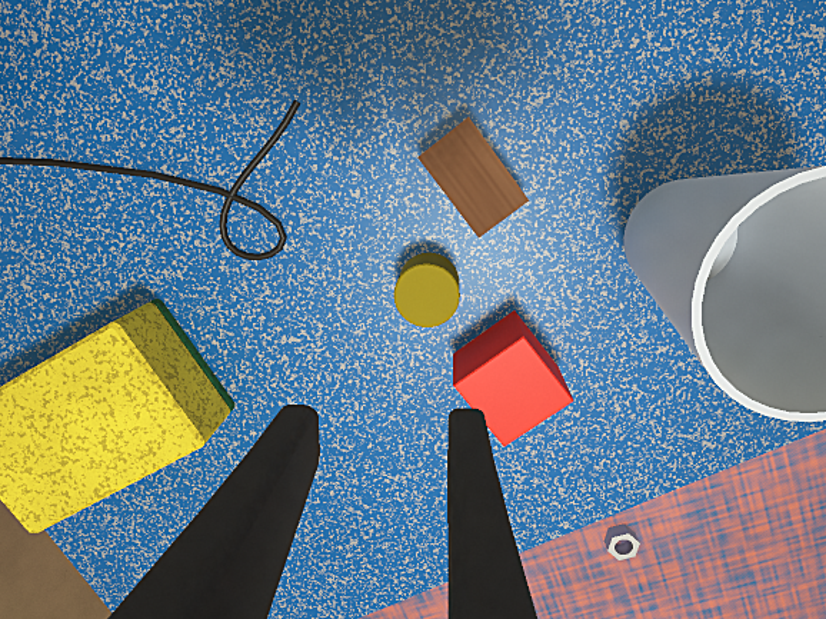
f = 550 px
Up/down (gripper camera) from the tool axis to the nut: down
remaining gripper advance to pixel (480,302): 7.2 inches
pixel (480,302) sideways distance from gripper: 1.2 inches right
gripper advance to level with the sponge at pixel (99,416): 5.7 inches
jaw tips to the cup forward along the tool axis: 5.5 inches
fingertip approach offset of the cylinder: 6.2 inches
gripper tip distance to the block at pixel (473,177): 6.5 inches
